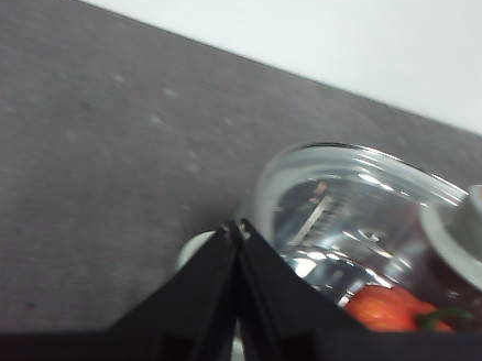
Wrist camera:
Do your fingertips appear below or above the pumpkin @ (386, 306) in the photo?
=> Above
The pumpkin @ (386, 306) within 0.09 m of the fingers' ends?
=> No
